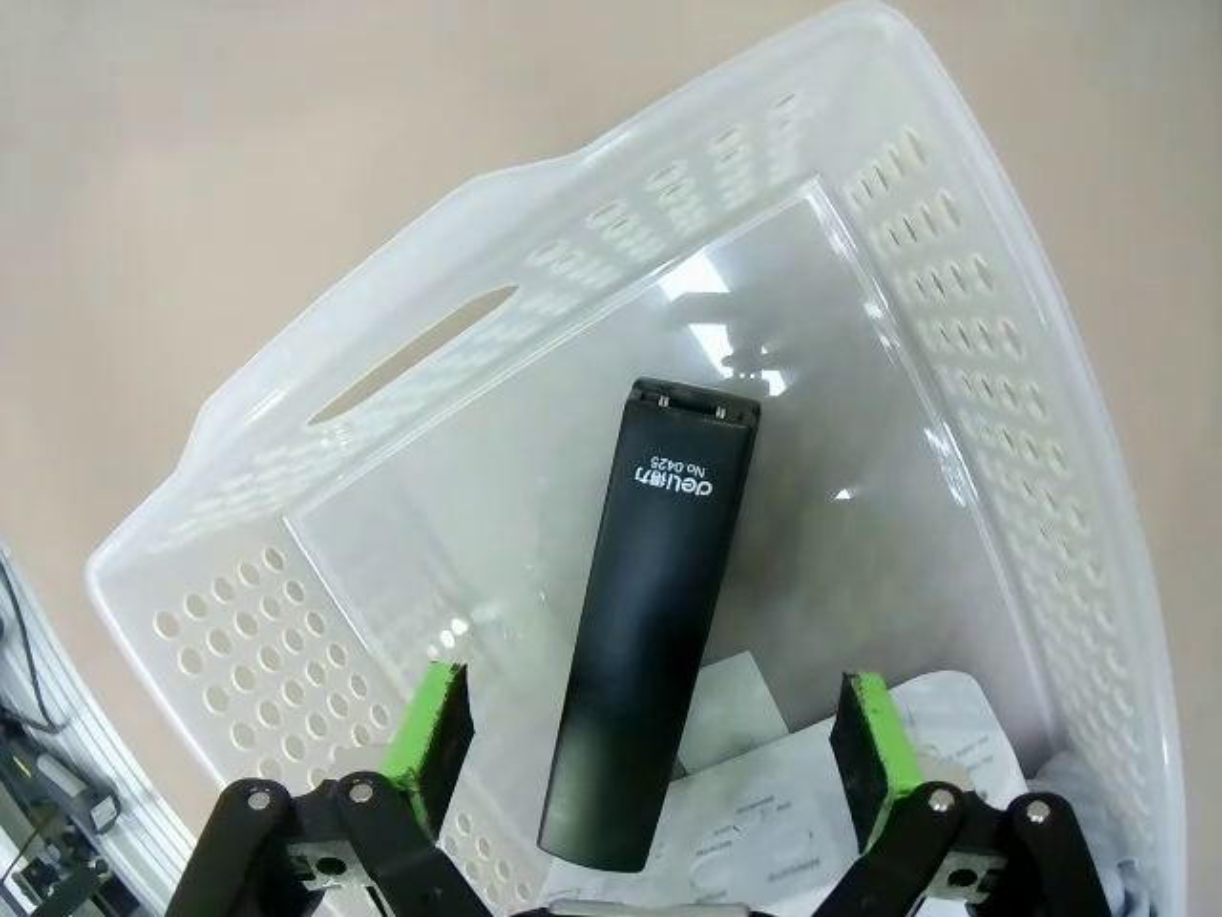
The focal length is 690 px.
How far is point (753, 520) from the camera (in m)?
0.182
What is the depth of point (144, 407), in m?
0.214
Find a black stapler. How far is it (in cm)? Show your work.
Pixel: (650, 612)
Opposite edges: (581, 614), (704, 640)
Apparent size = √((704 − 581)² + (640 − 614)²) = 126 px
True size ≈ 3.0 cm
Distance from the camera = focal length × true size / apparent size = 690 × 3.0 / 126 = 16.4 cm
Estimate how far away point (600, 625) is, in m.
0.162
